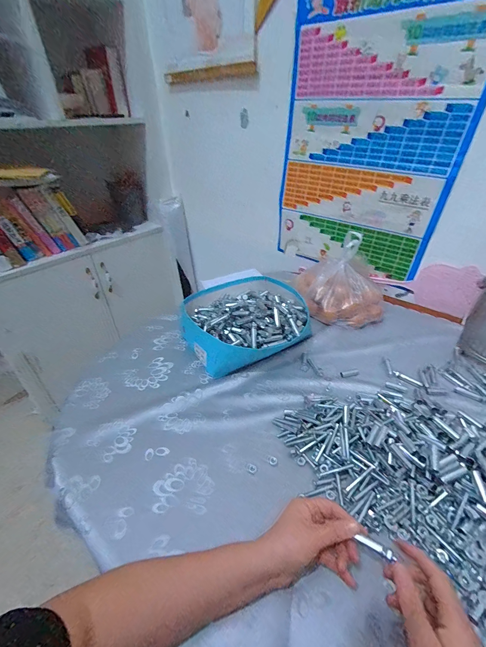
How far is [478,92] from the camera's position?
56.3 cm

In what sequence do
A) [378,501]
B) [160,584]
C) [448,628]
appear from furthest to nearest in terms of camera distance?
[378,501]
[160,584]
[448,628]

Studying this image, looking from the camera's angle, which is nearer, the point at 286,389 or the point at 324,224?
the point at 286,389

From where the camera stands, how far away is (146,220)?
138.0 cm

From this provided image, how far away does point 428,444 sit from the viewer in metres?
0.422

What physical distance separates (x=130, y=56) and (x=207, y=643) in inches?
57.10

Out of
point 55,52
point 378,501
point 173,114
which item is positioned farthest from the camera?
point 173,114

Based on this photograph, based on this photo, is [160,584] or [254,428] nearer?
[160,584]

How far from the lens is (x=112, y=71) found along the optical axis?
41.92 inches

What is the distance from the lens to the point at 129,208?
4.138 ft

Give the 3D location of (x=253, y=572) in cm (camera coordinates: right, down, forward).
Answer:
(1.1, 26.4, 30.0)

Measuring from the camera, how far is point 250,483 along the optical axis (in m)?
0.433

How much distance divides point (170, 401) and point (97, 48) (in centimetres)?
128.4

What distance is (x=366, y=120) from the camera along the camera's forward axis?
0.704m

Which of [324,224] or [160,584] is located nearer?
[160,584]

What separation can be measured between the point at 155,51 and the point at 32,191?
24.80 inches

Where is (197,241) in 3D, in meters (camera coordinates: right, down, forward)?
(-0.222, -0.401, 1.390)

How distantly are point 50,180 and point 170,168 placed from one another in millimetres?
490

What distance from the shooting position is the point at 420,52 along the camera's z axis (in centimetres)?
58.8

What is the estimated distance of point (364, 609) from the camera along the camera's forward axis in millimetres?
316

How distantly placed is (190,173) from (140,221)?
1.080ft

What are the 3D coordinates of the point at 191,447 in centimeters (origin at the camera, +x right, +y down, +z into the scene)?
(-8.8, 21.2, 48.4)

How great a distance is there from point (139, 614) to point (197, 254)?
4.305 feet
